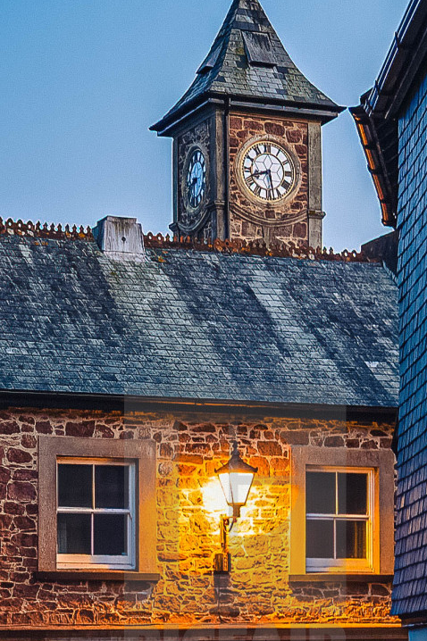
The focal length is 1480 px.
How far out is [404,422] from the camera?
11.2m

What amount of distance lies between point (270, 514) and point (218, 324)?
3.04 meters

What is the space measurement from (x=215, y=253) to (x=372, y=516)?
512 cm

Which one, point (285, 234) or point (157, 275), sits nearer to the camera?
point (157, 275)

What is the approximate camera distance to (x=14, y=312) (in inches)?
812

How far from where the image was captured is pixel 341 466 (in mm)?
20563

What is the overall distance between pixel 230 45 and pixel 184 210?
499 cm

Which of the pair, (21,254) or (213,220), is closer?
(21,254)

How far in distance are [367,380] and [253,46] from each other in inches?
862

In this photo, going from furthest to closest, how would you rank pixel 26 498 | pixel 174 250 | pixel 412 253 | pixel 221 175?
pixel 221 175
pixel 174 250
pixel 26 498
pixel 412 253

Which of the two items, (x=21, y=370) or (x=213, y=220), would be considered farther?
(x=213, y=220)

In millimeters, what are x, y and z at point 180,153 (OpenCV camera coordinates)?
(-968, -4832, 43739)

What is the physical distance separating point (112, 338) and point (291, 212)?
21.4 m

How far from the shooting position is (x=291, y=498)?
20215 millimetres

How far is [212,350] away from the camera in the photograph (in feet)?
68.5

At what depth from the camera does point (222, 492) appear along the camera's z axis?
777 inches

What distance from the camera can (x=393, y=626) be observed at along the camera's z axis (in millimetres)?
20263

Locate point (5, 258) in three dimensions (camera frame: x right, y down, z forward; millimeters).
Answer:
(-3029, -893, 21821)

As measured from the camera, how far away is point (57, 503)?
19.2m

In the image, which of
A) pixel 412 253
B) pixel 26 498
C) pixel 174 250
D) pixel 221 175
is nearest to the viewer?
pixel 412 253

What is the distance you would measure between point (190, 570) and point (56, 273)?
4949mm

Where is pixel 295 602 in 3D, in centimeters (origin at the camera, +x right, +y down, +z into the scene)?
(113, 387, 2006)

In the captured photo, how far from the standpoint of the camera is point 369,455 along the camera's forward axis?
2070cm
